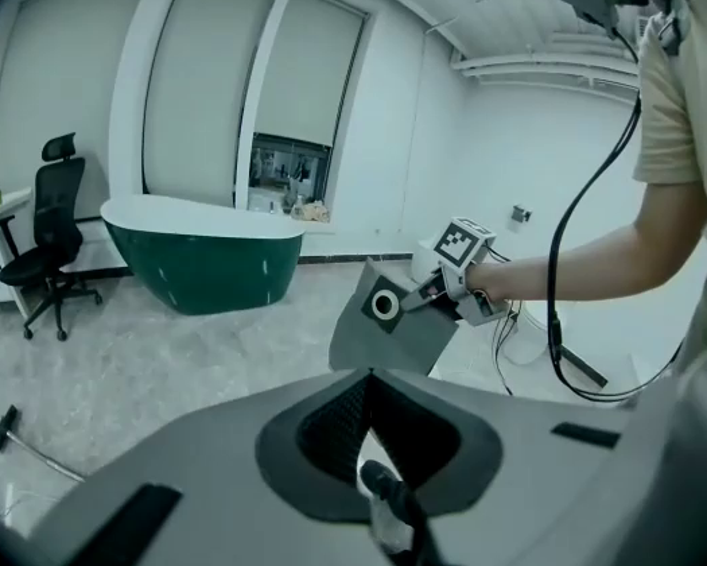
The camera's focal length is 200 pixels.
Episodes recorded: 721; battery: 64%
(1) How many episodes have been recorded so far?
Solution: 721 episodes
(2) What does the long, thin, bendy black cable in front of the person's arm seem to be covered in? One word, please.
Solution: Rubber
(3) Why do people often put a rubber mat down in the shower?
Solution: It helps stop them slipping on the wet surface.
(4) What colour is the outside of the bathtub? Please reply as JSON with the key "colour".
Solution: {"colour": "green"}
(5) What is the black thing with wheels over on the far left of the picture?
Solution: An office chair
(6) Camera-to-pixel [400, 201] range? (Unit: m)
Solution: About 2.17 metres
